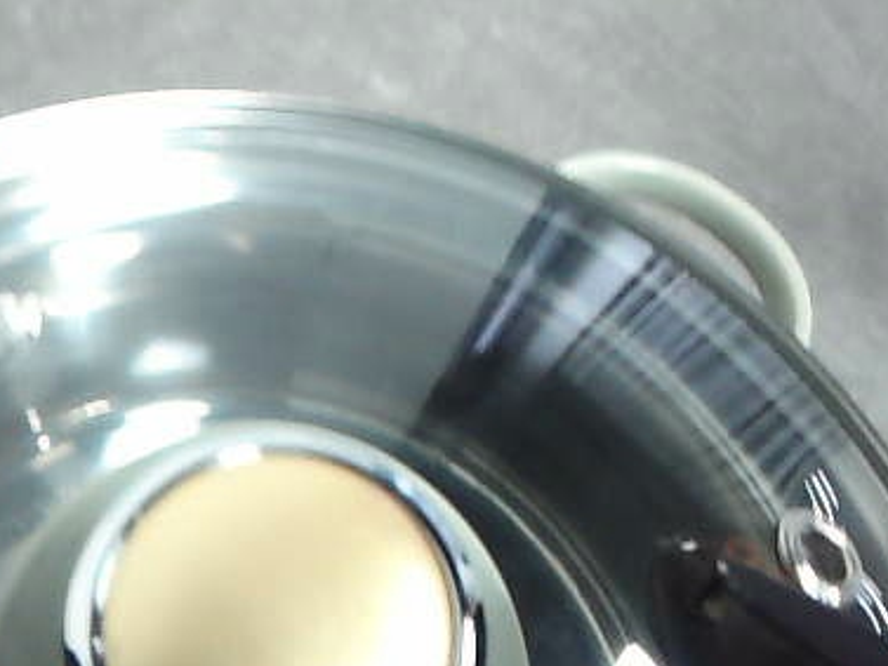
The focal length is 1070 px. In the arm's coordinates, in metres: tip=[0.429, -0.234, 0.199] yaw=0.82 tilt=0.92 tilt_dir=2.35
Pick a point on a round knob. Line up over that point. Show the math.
Round knob: pixel (281, 636)
Spot straight below the gripper: (292, 570)
Gap right in the picture ≈ -0.002 m
Gap up in the picture ≈ -0.011 m
Picture right, in the arm's axes = (cos(yaw), sin(yaw)) = (cos(0.82), sin(0.82)) = (0.682, 0.731)
Picture up, in the arm's axes = (-sin(yaw), cos(yaw)) = (-0.731, 0.682)
Move = gap right × picture right + gap up × picture up = -0.002 × (0.682, 0.731) + (-0.011) × (-0.731, 0.682) = (0.007, -0.009) m
Target = tip + move = (0.429, -0.234) + (0.007, -0.009) = (0.436, -0.243) m
Length of the move = √(0.007² + (-0.009)²) = 0.011 m
Lined up already (within 0.02 m)? 0.011 < 0.02, so yes
